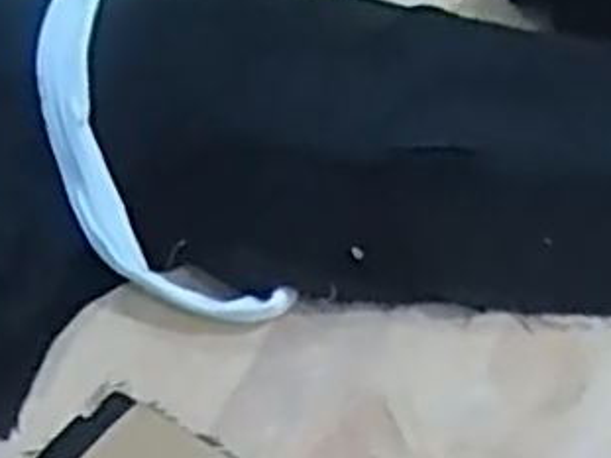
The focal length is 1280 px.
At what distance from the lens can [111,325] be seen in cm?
62.7

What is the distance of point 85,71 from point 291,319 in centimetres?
17.0

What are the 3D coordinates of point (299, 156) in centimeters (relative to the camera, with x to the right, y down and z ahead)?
(-0.3, -3.6, 63.0)

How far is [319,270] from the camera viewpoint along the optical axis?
634 mm

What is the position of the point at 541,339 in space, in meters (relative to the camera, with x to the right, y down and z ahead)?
(0.115, 0.054, 0.642)

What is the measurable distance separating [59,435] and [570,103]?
0.308 meters

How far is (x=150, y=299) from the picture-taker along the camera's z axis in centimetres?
63.7

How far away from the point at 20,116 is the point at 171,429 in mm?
187

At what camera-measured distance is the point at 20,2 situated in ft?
2.309

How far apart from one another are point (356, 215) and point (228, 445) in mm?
132

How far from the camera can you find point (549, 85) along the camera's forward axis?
67.2 centimetres

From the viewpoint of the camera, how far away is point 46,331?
0.610 meters

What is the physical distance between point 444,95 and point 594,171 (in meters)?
0.084

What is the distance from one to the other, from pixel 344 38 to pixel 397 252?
0.114 metres

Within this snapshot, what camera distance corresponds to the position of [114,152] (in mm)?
641

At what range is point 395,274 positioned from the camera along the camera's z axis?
2.092 feet

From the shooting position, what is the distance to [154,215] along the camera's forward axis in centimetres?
63.0

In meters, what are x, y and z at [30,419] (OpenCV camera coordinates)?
(-0.127, 0.088, 0.582)
